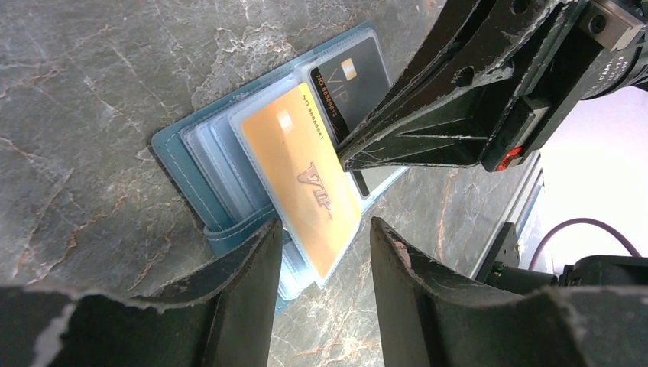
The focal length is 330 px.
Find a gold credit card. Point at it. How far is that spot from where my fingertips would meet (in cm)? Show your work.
Where the fingertips would meet: pixel (324, 225), depth ≈ 14.9 cm
Gold credit card: pixel (284, 130), depth ≈ 15.3 cm
Ahead = object depth − fingertip depth = 15.3 − 14.9 = 0.4 cm
Right of the fingertips ≈ -1.9 cm
Down from the fingertips ≈ -4.4 cm
Straight-line distance = √(ahead² + right² + down²) = √(0.4² + (-1.9)² + (-4.4)²) = 4.8 cm
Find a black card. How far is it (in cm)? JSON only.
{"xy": [349, 78], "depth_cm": 19.5}
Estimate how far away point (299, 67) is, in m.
0.17
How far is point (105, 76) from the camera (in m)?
0.12
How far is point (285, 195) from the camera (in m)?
0.15
